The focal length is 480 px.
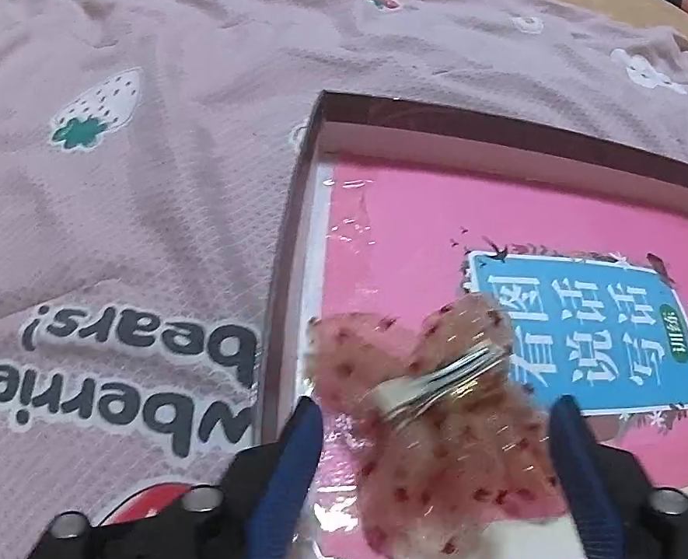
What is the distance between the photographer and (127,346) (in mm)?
172

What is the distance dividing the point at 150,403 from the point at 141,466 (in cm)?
2.4

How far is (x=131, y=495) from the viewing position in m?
0.14

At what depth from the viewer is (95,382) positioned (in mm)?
164

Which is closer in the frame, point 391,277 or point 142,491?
point 142,491

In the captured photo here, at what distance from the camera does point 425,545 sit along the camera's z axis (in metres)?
0.13

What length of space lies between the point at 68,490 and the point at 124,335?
6.4 centimetres

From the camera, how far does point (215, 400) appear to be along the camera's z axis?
6.62 inches

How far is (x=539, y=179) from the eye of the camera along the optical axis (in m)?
0.26

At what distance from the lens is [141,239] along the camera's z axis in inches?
7.83

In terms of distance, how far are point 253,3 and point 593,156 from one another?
0.977 feet

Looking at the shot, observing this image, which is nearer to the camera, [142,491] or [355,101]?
[142,491]

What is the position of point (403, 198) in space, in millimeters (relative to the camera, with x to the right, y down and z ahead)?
(30, -41, 241)

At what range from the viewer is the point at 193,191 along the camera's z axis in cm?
21.5

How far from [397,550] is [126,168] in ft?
0.69

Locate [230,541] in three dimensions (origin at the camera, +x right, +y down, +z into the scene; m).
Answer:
(-0.021, 0.044, 0.072)

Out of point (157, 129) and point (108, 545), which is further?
point (157, 129)

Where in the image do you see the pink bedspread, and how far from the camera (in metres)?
[139, 232], 0.201 metres
